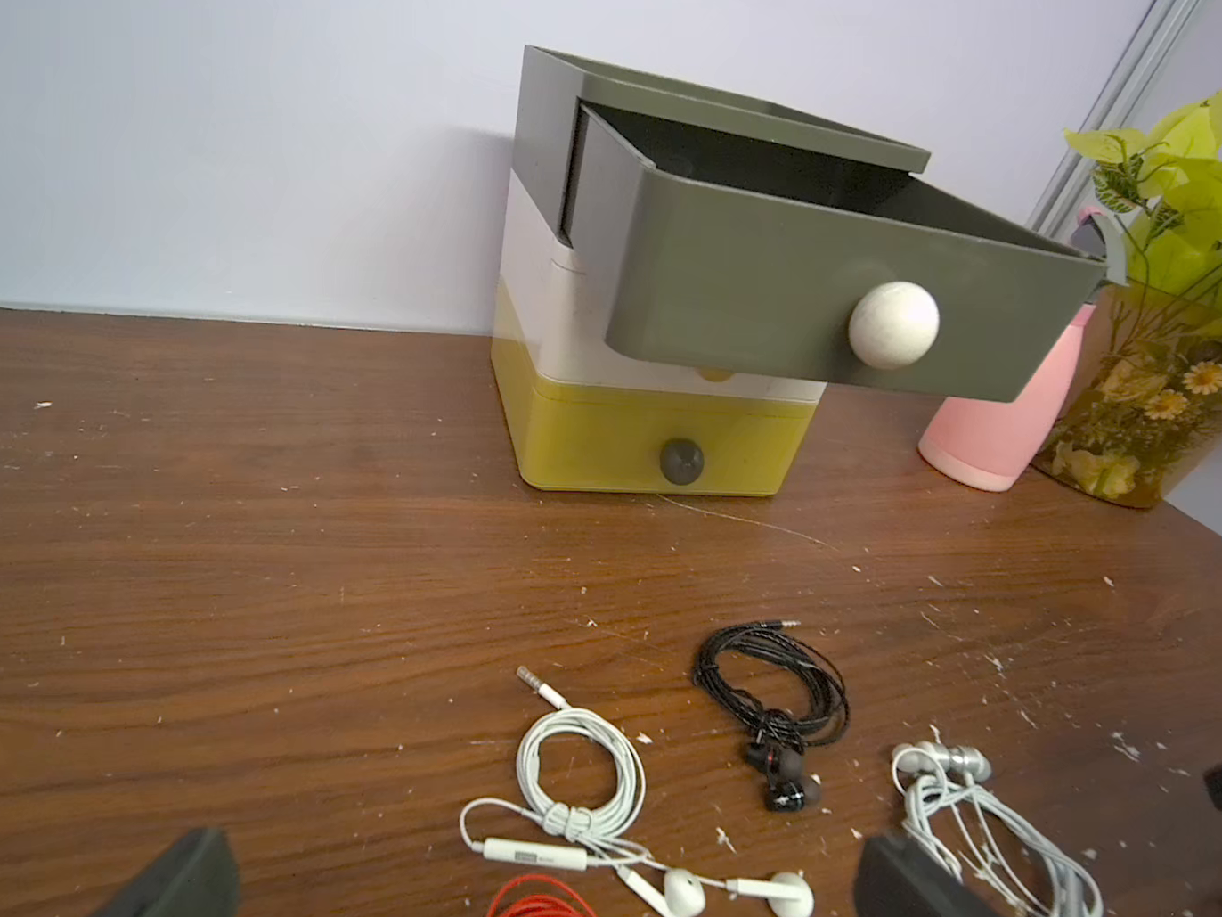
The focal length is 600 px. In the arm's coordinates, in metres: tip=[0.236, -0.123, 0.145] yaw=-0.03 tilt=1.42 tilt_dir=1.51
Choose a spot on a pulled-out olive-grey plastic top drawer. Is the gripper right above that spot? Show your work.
Pulled-out olive-grey plastic top drawer: pixel (739, 296)
Spot straight below the gripper: below the image
Offset right in the image: about 0.060 m
Offset up in the image: about 0.171 m
Image right, in the arm's axes = (cos(yaw), sin(yaw)) = (cos(-0.03), sin(-0.03)) = (1.000, -0.030)
Image up, in the arm's axes = (-sin(yaw), cos(yaw)) = (0.030, 1.000)
Move = offset right * image right + offset up * image up = 0.060 * (1.000, -0.030) + 0.171 * (0.030, 1.000) = (0.065, 0.169) m
Target = tip + move = (0.236, -0.123) + (0.065, 0.169) = (0.301, 0.046) m
Distance to move = sqrt(0.065^2 + 0.169^2) = 0.181 m
Lined up (within 0.02 m)? 0.181 >= 0.02, so no
